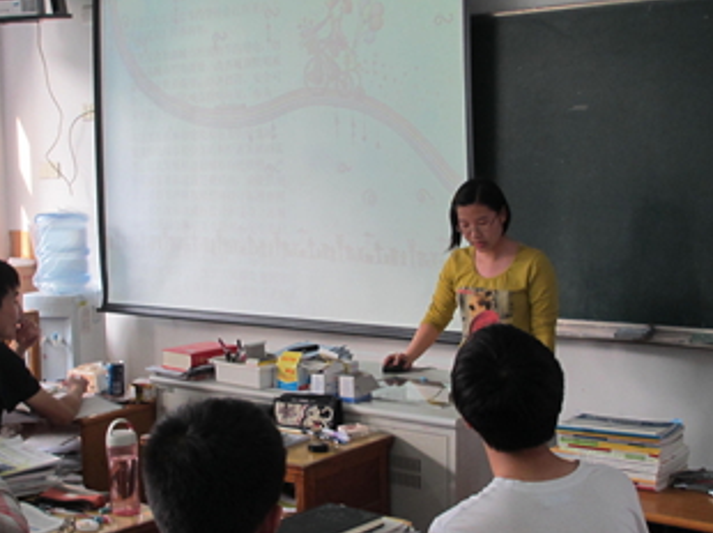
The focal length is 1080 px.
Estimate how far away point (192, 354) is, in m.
4.348
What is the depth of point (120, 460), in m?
2.787
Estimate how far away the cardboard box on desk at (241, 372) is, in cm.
411.3
